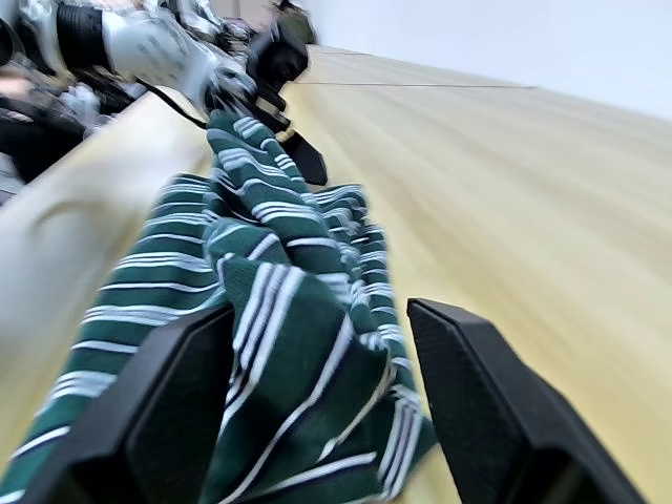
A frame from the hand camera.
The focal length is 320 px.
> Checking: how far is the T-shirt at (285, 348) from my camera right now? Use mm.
86 mm.
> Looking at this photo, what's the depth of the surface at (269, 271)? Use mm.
89 mm.
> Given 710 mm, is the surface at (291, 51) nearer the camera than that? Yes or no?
Yes.
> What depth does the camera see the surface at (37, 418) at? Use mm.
120 mm.
